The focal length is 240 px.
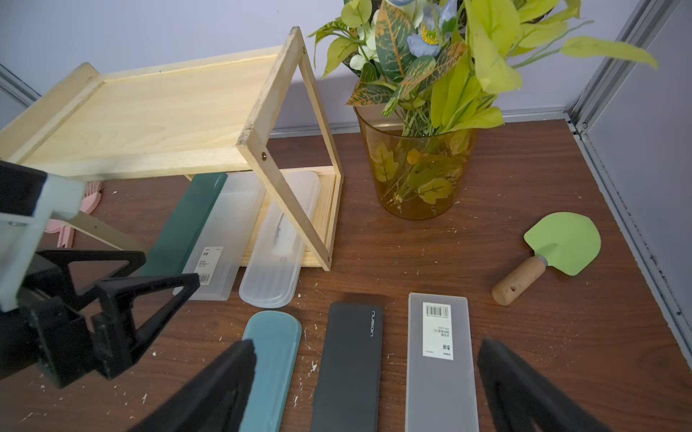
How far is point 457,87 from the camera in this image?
0.225m

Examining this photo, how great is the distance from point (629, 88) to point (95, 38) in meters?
0.915

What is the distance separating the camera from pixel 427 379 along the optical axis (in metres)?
0.263

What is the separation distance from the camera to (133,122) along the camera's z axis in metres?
0.253

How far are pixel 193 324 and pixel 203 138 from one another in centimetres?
28.6

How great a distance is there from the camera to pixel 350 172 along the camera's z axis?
47.7cm

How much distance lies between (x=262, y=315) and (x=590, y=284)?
1.409 ft

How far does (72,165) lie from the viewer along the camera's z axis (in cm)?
22.2

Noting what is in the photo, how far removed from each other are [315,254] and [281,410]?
0.172 m

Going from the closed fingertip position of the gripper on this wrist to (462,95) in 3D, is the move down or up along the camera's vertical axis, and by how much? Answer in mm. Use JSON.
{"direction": "up", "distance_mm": 159}

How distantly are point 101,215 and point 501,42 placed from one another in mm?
784

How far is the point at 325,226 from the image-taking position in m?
0.397

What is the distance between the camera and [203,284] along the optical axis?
13.68 inches

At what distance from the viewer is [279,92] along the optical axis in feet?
0.759

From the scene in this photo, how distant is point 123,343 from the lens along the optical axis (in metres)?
0.189

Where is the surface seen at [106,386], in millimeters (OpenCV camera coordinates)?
(-347, 221, 337)

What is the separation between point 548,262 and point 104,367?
46.6 centimetres

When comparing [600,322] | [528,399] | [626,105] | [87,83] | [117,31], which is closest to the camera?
[528,399]

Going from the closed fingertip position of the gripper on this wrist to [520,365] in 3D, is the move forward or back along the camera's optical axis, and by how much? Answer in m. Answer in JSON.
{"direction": "back", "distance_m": 0.022}

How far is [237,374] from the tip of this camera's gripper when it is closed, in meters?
0.042

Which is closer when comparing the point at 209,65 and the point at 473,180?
the point at 209,65

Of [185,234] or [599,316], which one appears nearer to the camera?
[599,316]

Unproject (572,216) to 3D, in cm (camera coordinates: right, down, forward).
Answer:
(31.2, 0.0, 34.6)

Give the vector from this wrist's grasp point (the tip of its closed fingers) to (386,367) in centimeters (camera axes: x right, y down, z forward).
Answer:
(3.8, 12.0, 19.9)

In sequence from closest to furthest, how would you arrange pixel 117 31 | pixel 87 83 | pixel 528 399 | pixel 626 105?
pixel 528 399 → pixel 87 83 → pixel 626 105 → pixel 117 31

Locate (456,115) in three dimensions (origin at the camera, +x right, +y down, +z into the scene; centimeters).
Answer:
(10.4, -9.7, 24.8)

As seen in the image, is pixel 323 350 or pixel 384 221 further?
pixel 384 221
